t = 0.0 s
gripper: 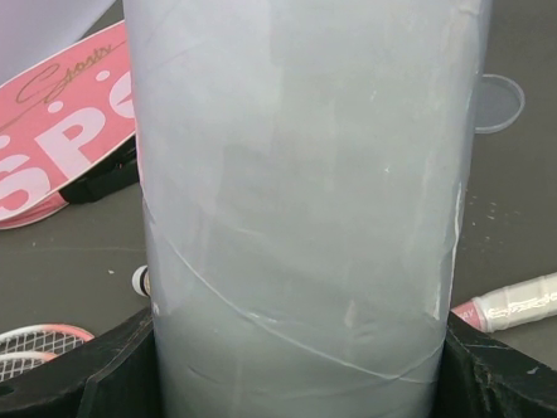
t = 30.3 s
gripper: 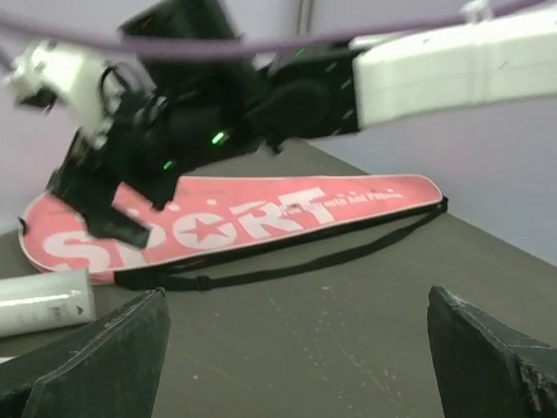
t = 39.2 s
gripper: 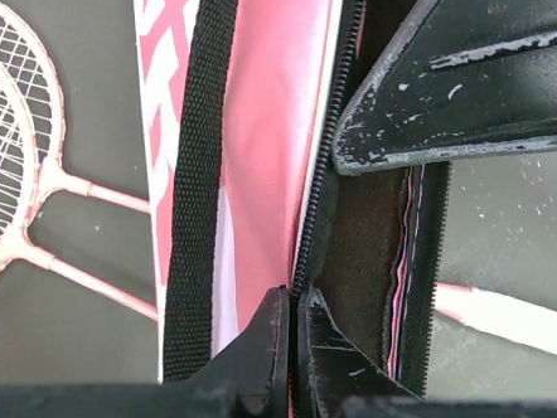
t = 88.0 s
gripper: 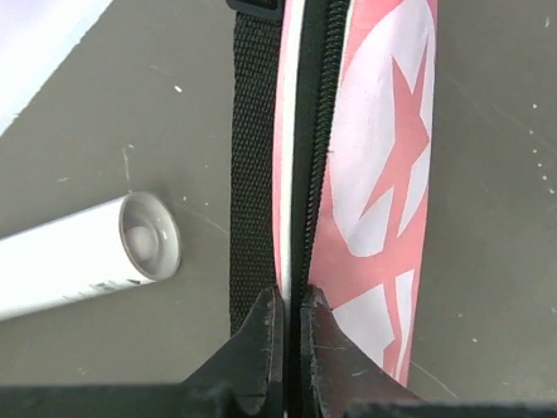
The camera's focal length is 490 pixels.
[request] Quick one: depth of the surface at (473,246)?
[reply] 294 mm
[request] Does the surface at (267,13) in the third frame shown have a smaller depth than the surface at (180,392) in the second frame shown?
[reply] Yes
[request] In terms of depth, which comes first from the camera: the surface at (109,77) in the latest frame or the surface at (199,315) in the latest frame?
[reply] The surface at (199,315) in the latest frame
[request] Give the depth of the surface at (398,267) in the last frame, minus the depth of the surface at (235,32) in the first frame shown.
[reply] 138 mm
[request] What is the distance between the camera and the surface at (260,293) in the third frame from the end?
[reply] 666 mm
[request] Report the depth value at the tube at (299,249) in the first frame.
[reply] 73 mm
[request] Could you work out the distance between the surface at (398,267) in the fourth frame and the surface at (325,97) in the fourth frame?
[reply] 100 mm
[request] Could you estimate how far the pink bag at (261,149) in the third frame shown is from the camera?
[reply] 159 mm
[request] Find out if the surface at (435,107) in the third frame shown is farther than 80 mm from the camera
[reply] Yes
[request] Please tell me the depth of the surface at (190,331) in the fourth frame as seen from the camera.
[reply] 366 mm
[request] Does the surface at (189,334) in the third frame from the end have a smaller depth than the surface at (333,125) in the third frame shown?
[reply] No
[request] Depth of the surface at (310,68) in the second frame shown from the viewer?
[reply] 334 mm
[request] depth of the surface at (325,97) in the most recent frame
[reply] 131 mm
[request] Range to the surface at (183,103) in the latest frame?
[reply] 398 mm
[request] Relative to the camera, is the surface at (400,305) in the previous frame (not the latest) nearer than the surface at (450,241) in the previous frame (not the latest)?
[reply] Yes
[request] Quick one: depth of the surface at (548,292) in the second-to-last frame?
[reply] 321 mm
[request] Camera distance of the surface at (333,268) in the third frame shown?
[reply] 160 mm
